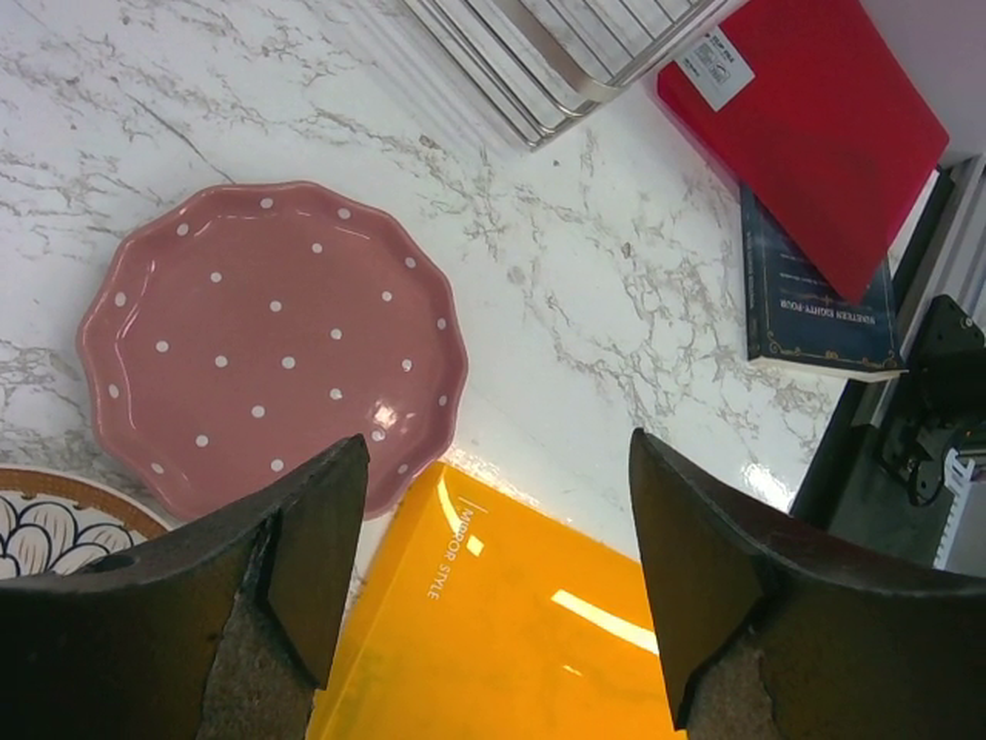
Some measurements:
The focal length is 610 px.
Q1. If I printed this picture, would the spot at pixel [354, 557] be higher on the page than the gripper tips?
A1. no

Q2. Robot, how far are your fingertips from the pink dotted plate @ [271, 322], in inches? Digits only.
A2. 9.1

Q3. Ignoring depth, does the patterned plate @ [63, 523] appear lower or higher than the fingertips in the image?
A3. lower

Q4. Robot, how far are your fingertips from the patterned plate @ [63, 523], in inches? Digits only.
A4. 9.6

